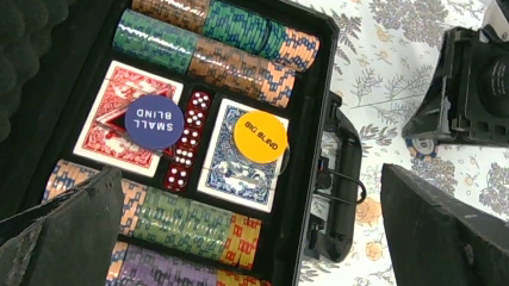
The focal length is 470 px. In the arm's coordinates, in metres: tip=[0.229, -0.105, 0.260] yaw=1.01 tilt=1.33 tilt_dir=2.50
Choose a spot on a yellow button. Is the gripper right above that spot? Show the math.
Yellow button: at (258, 130)
Spot straight below the gripper: (163, 272)
Error right in the picture ≈ 0.070 m
Error up in the picture ≈ 0.121 m
Picture right, in the arm's axes = (cos(yaw), sin(yaw)) = (cos(1.01), sin(1.01)) = (0.532, 0.847)
Picture up, in the arm's axes = (-sin(yaw), cos(yaw)) = (-0.847, 0.532)
Move = error right × picture right + error up × picture up = 0.070 × (0.532, 0.847) + 0.121 × (-0.847, 0.532) = (-0.065, 0.124) m
New position = tip + move = (0.229, -0.105) + (-0.065, 0.124) = (0.164, 0.019) m
Distance to move = √((-0.065)² + 0.124²) = 0.140 m
Lined up (within 0.02 m)? 0.140 ≥ 0.02, so no
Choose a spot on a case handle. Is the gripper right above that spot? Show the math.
Case handle: at (329, 240)
Spot straight below the gripper: (163, 272)
Error right in the picture ≈ 0.136 m
Error up in the picture ≈ 0.033 m
Picture right, in the arm's axes = (cos(yaw), sin(yaw)) = (cos(1.01), sin(1.01)) = (0.532, 0.847)
Picture up, in the arm's axes = (-sin(yaw), cos(yaw)) = (-0.847, 0.532)
Move = error right × picture right + error up × picture up = 0.136 × (0.532, 0.847) + 0.033 × (-0.847, 0.532) = (0.044, 0.133) m
New position = tip + move = (0.229, -0.105) + (0.044, 0.133) = (0.273, 0.028) m
Distance to move = √(0.044² + 0.133²) = 0.140 m
Lined up (within 0.02 m)? 0.140 ≥ 0.02, so no
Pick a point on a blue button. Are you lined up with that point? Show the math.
Blue button: at (155, 123)
Spot straight below the gripper: (163, 272)
Error right in the picture ≈ -0.016 m
Error up in the picture ≈ 0.116 m
Picture right, in the arm's axes = (cos(yaw), sin(yaw)) = (cos(1.01), sin(1.01)) = (0.532, 0.847)
Picture up, in the arm's axes = (-sin(yaw), cos(yaw)) = (-0.847, 0.532)
Move = error right × picture right + error up × picture up = -0.016 × (0.532, 0.847) + 0.116 × (-0.847, 0.532) = (-0.107, 0.048) m
New position = tip + move = (0.229, -0.105) + (-0.107, 0.048) = (0.122, -0.057) m
Distance to move = √((-0.107)² + 0.048²) = 0.117 m
Lined up (within 0.02 m)? 0.117 ≥ 0.02, so no
